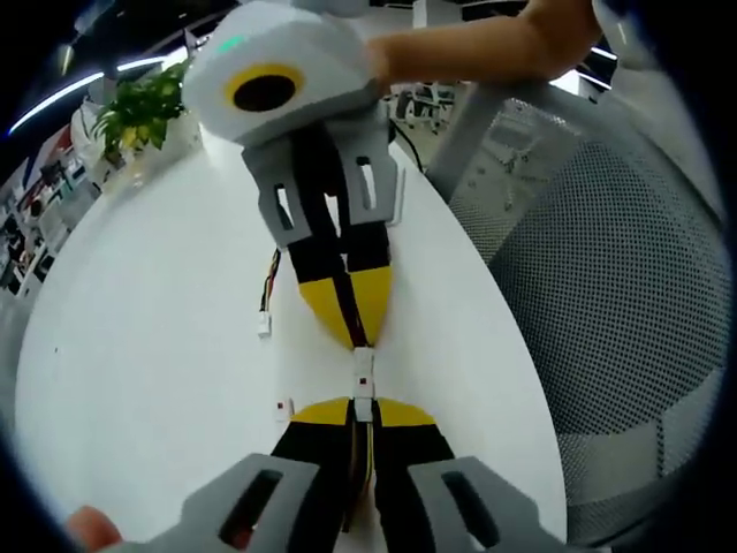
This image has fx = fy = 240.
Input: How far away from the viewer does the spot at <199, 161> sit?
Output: That's 391 millimeters.
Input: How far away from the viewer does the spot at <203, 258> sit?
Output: That's 199 millimeters.
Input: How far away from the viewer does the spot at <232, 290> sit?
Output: That's 175 millimeters.
